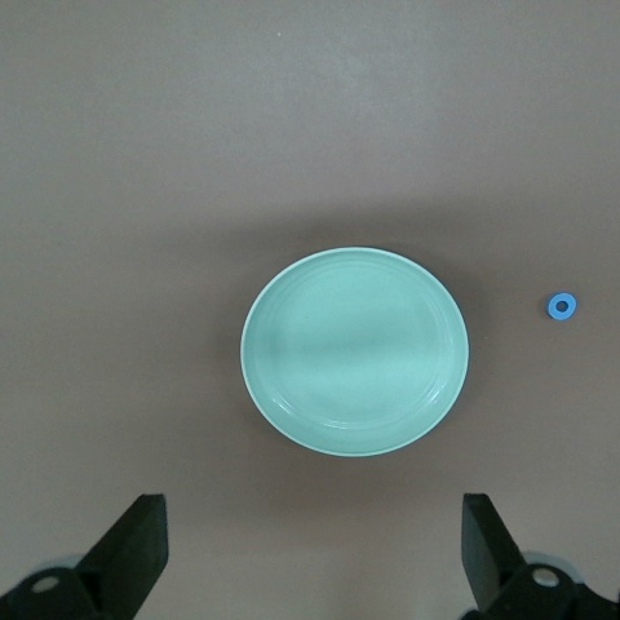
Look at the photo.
To line the gripper up with the green plate located at <357, 349>, it needs to move 1.8 cm to the right.
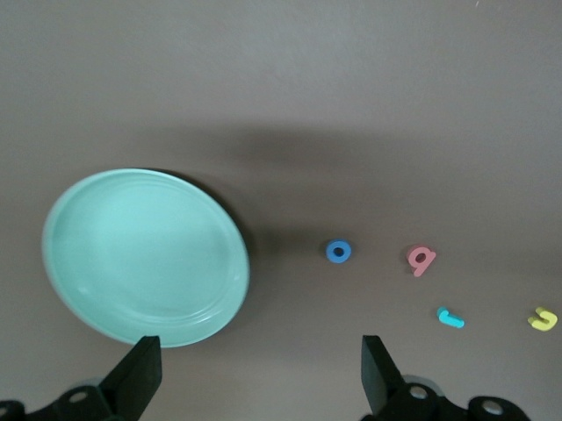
To line the gripper up with the green plate located at <145, 256>, it needs to move 13.4 cm to the left.
